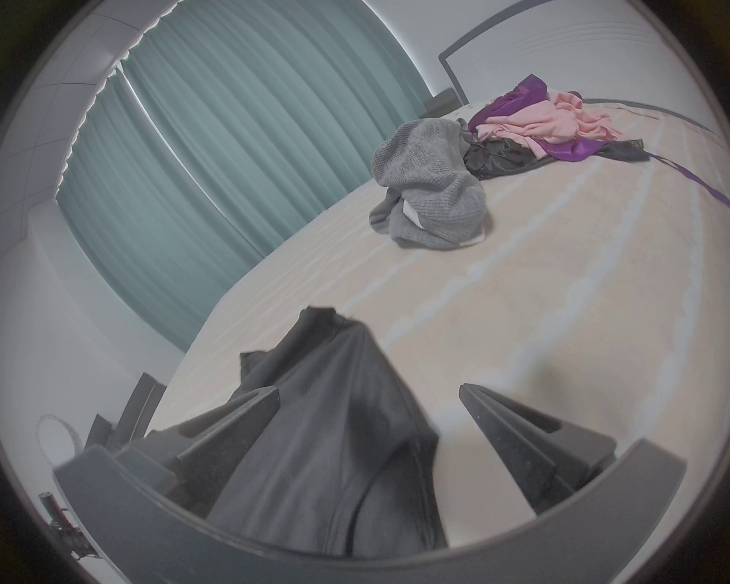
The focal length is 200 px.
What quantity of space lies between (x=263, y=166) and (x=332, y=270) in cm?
125.8

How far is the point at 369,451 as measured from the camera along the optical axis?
0.306 ft

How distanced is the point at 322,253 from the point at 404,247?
23.0 cm

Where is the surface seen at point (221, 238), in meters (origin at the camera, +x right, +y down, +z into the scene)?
(-1.080, -0.404, 1.254)

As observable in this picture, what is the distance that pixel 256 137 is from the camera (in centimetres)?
96.3

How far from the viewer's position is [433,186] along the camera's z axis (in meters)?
0.173

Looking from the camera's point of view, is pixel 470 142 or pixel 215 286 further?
pixel 215 286

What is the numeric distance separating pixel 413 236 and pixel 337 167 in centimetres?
126.5

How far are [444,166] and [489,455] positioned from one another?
233 millimetres

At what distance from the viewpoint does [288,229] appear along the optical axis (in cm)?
133.7

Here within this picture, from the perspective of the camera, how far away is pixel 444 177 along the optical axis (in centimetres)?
16.2

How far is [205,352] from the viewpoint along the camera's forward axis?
0.468 m

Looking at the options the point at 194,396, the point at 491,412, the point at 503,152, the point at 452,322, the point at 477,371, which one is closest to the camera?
the point at 491,412

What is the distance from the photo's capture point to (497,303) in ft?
0.391

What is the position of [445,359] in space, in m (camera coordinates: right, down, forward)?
(0.051, 0.043, 0.115)

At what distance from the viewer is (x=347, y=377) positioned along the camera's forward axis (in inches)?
5.67

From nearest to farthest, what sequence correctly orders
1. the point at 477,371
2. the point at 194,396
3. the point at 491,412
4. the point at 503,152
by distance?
the point at 491,412, the point at 477,371, the point at 503,152, the point at 194,396

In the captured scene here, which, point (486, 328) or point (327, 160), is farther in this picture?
point (327, 160)

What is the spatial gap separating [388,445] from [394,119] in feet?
5.365

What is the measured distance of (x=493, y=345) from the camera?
0.103m

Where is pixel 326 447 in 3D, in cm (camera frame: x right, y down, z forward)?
(-2.5, 10.4, 11.0)

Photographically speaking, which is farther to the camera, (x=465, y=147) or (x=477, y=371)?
(x=465, y=147)

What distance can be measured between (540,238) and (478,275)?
0.068 m
